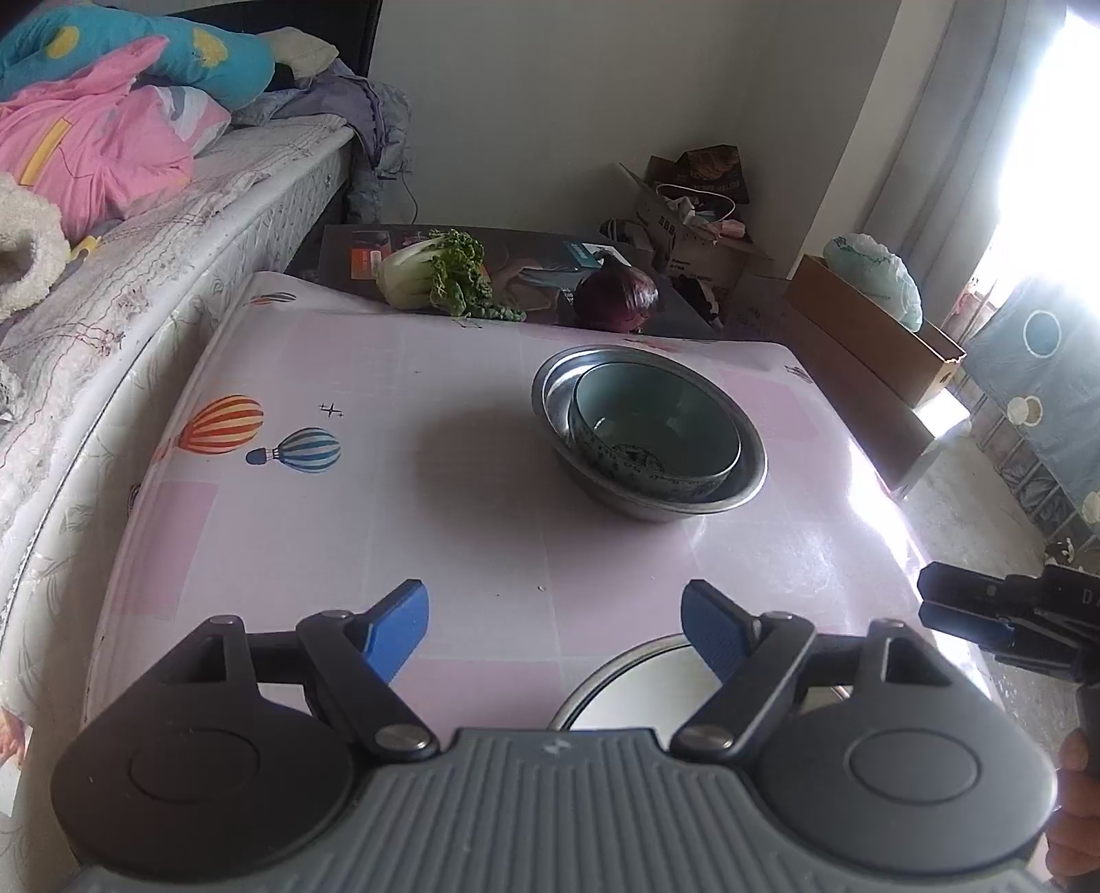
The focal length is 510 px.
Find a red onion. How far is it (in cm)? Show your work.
Position in the image: (617, 299)
Endpoints: (587, 276), (643, 322)
Apparent size = √((643 − 587)² + (322 − 276)²) = 72 px
Real size ≈ 8.3 cm
Depth = focal length × real size / apparent size = 510 × 8.3 / 72 = 58.8 cm
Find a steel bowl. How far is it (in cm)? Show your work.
Position in the image: (551, 389)
Endpoints: (534, 377), (755, 493)
Apparent size = √((755 − 534)² + (493 − 377)²) = 250 px
Real size ≈ 16.0 cm
Depth = focal length × real size / apparent size = 510 × 16.0 / 250 = 32.6 cm
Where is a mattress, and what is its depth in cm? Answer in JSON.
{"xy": [311, 162], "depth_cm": 76.0}
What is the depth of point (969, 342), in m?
1.740
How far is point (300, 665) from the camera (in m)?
0.082
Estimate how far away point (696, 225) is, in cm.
139.4
